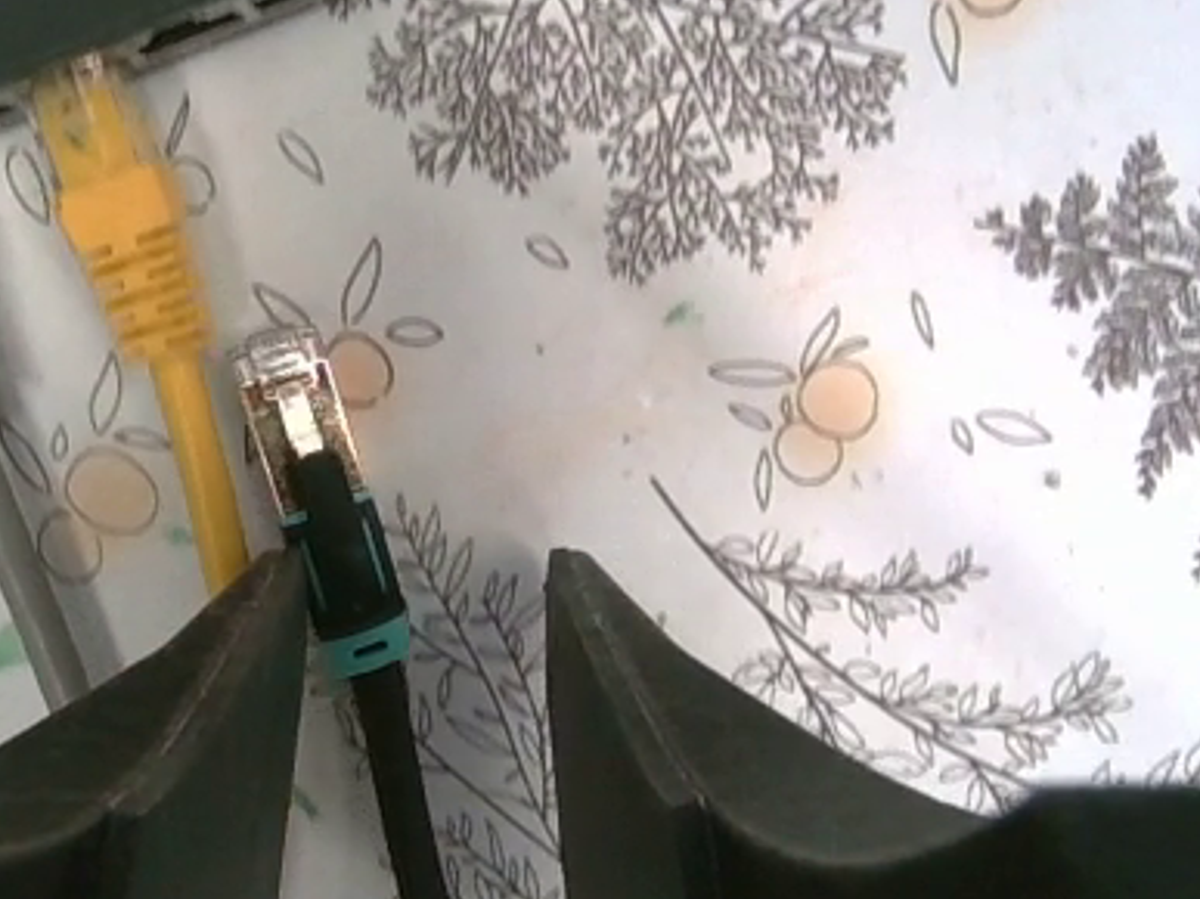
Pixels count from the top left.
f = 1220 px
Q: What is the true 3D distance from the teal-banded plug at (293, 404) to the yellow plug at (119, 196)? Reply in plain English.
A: 33 mm or so.
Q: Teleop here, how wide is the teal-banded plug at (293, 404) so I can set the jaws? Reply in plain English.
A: About 11 mm.
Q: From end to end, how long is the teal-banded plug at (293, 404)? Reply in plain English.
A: 45 mm or so.
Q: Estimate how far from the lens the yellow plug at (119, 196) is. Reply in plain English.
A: The camera is 138 mm from the yellow plug at (119, 196).
